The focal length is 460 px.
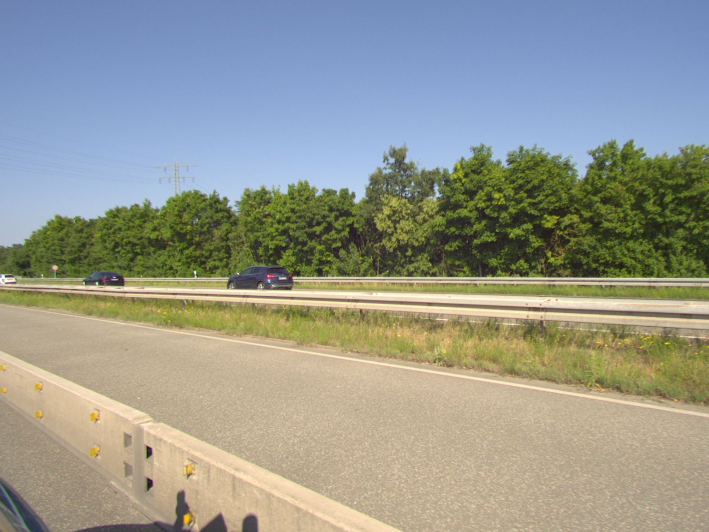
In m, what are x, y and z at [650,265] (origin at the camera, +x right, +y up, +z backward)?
(13.94, 0.04, -21.14)

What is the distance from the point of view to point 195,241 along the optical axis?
2143 inches

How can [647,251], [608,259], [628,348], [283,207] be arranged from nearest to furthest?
[628,348] → [647,251] → [608,259] → [283,207]

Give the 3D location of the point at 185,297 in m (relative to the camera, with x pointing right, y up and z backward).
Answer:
(-5.30, -0.97, -14.68)

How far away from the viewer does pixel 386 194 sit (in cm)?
3402

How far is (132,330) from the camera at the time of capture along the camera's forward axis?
12.0m

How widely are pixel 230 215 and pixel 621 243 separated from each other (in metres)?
40.9

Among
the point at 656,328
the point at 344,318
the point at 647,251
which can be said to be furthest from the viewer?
the point at 647,251

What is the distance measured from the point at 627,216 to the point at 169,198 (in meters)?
45.4

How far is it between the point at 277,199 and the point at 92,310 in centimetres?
2440

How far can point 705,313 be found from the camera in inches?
222

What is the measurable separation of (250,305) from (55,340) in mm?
4371

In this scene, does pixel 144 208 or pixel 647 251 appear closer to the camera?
pixel 647 251

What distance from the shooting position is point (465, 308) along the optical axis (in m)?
7.91

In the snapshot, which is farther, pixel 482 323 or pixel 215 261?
pixel 215 261

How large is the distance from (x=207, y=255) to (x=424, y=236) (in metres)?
30.2

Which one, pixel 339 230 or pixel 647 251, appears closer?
pixel 647 251

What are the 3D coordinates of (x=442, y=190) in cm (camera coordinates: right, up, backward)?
(549, 459, -2850)

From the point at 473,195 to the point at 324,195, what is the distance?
1431cm

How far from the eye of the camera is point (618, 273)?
22.7 m

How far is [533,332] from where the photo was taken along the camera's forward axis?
7439 millimetres

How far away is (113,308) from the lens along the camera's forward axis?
1616 centimetres

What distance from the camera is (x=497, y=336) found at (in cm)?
770
